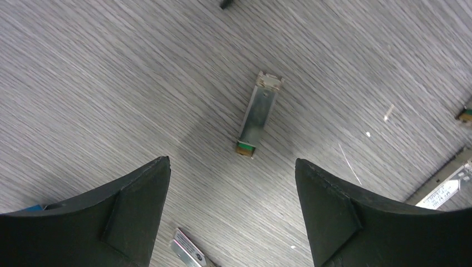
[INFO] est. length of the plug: 0.053 m
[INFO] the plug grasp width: 0.014 m
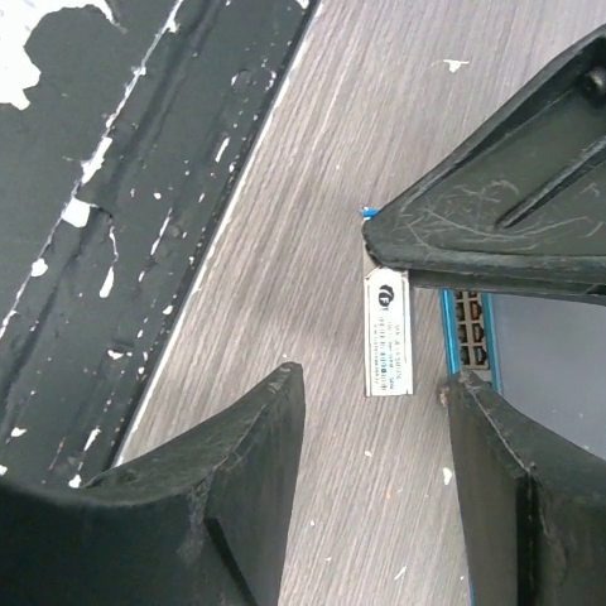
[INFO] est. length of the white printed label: 0.035 m
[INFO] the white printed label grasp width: 0.012 m
